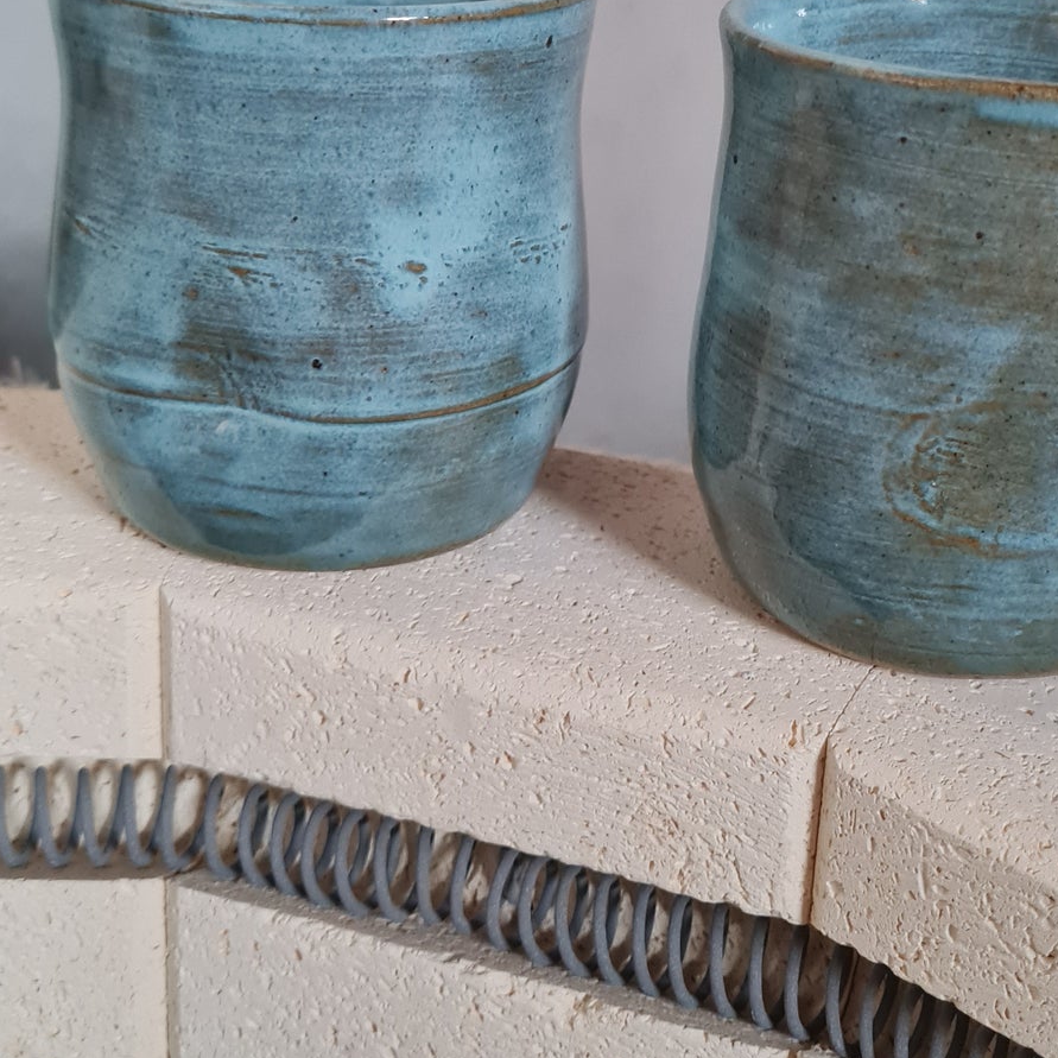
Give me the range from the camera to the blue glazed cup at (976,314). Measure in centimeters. ~36.8 cm
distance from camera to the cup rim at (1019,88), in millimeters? ~359 mm
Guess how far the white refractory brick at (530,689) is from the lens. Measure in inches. ~15.7 in
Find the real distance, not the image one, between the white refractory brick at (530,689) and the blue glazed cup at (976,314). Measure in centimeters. ~9.3 cm
